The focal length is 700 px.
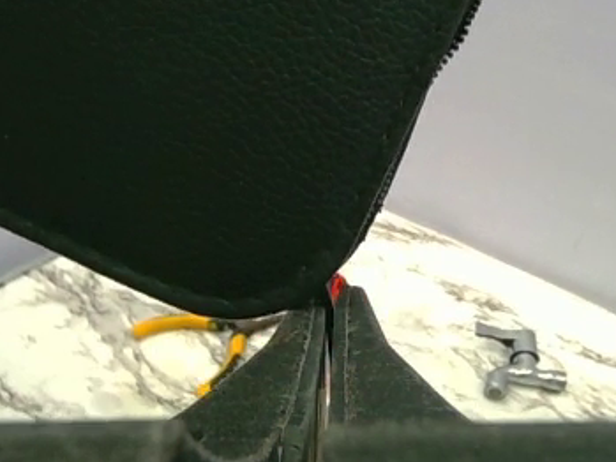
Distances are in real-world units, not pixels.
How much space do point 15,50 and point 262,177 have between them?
0.160ft

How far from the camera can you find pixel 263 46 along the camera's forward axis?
0.12 meters

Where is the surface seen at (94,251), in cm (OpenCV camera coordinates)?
(-4.0, 0.4, 13.6)

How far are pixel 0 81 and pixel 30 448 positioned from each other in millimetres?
108

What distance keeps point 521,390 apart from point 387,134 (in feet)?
1.95

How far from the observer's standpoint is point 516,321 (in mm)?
742

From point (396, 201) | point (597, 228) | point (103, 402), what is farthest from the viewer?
point (396, 201)

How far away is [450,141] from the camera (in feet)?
2.67

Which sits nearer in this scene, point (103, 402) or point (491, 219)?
point (103, 402)

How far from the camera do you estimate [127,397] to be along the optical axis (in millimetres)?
626

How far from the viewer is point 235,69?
122mm

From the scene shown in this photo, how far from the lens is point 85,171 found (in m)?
0.13

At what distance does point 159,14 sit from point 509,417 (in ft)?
1.95

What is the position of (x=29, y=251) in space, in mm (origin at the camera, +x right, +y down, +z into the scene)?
(-313, 23, 808)

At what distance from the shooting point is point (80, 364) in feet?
2.15

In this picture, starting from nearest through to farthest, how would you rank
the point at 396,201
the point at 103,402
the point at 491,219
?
the point at 103,402 < the point at 491,219 < the point at 396,201

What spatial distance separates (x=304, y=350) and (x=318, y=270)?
28mm

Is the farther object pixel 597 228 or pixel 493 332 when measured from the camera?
pixel 597 228

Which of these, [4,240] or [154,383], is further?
[4,240]

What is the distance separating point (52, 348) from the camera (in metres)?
0.67

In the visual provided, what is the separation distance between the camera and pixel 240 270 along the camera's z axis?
0.13 m

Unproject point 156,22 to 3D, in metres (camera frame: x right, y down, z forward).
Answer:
(-0.026, -0.036, 0.121)

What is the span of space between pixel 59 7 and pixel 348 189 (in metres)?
0.06
